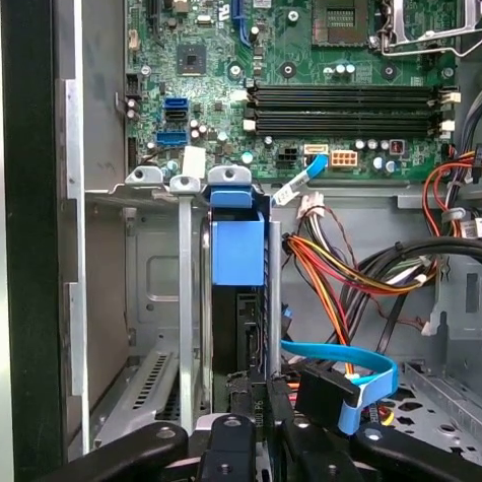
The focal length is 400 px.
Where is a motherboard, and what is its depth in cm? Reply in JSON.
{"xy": [264, 81], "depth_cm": 30.1}
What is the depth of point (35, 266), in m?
0.148
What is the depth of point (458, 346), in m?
0.299
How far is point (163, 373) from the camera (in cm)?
26.7
